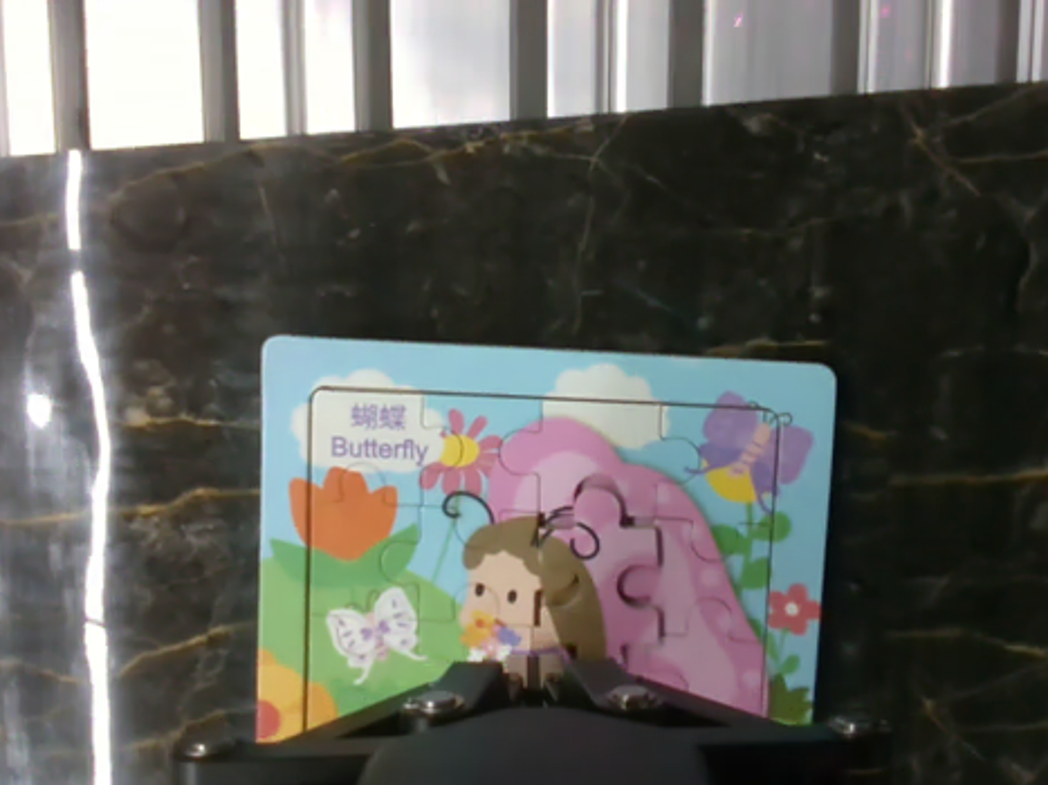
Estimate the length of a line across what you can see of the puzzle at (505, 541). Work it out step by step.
True span ≈ 14.6 cm
Edge pixels: (263, 538), (822, 546)
Span in the image = √((822 − 263)² + (546 − 538)²) = 559 px
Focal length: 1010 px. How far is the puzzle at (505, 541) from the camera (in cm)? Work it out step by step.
Distance = focal length × true span / span in the image = 1010 × 14.6 / 559 = 26.4 cm
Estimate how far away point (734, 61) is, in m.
0.25
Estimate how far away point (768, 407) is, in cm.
25.8
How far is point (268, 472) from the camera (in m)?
0.27
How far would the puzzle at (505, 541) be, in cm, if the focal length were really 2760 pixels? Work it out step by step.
Distance = focal length × true span / span in the image = 2760 × 14.6 / 559 = 72.1 cm
